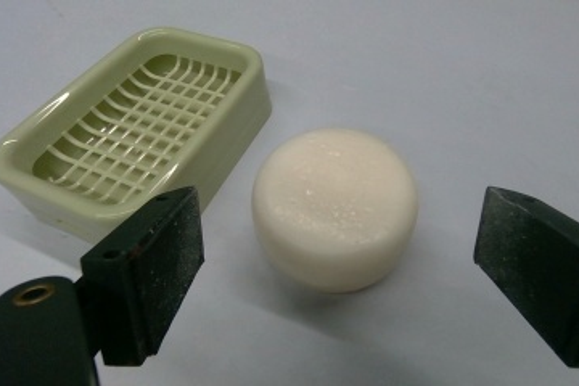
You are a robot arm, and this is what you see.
the soap bar located at column 335, row 208 width, estimated (centimetres):
6.1
the soap bar located at column 335, row 208 camera depth (centimetres):
12.7
the soap dish located at column 134, row 132 to the soap bar located at column 335, row 208 straight line (centimetres):
11.9
